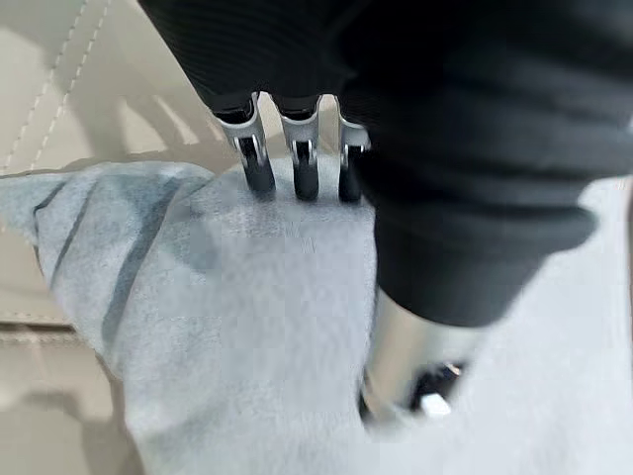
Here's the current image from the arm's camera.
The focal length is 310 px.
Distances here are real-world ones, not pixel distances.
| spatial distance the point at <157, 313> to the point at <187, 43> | 4.5 inches |
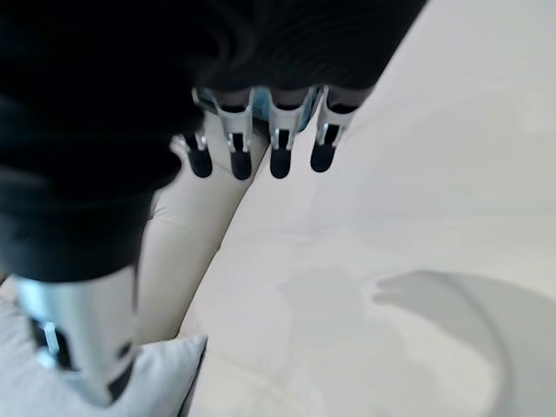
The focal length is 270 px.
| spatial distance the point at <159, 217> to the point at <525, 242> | 22.4 inches |
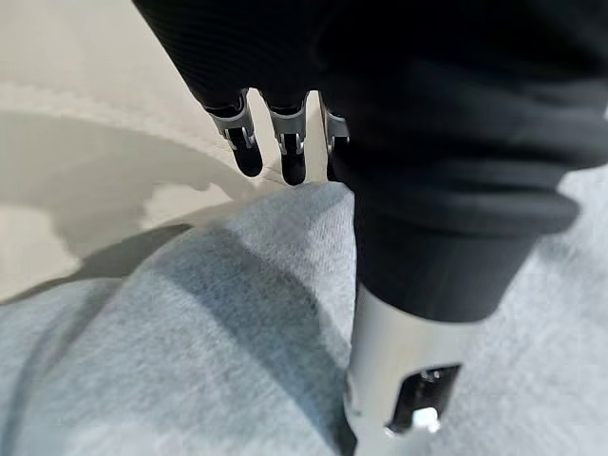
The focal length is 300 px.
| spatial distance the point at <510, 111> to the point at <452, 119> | 0.3 inches |
